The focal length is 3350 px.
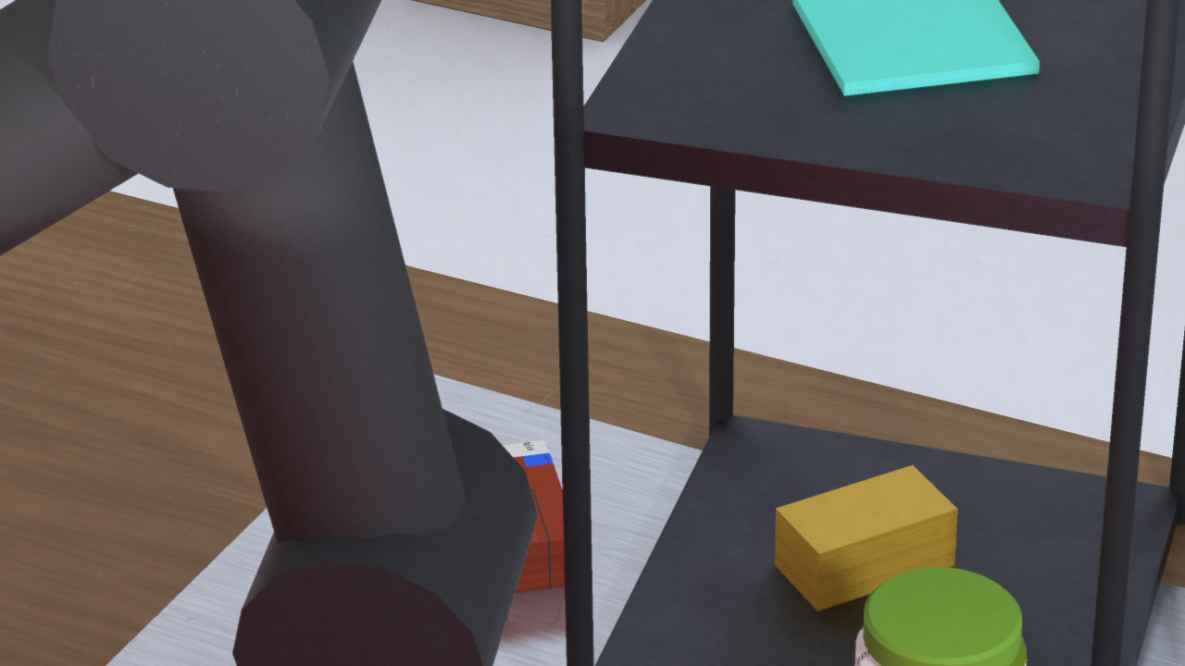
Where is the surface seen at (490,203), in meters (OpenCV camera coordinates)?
(-0.099, -0.125, 3.247)

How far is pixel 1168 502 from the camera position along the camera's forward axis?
1678 millimetres

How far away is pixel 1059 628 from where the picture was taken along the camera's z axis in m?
1.594

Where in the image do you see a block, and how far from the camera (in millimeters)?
[864,536], 1600 millimeters

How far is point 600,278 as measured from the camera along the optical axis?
10.267 feet

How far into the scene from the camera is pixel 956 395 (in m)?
2.958

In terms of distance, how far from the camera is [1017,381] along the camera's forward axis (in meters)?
2.975

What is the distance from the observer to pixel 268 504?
134.7cm

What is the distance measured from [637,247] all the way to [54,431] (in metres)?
1.443

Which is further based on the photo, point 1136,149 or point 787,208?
point 787,208

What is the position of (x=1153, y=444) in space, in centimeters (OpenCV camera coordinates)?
(48.4, 9.6, 289.0)

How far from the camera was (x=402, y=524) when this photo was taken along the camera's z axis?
133.2 centimetres

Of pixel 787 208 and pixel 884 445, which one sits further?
pixel 787 208

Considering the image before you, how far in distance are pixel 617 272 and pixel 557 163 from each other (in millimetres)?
1741

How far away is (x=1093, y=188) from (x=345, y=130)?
0.308 m

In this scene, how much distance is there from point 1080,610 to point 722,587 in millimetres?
172

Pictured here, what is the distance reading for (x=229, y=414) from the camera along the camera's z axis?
1788mm

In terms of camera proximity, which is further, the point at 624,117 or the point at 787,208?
the point at 787,208
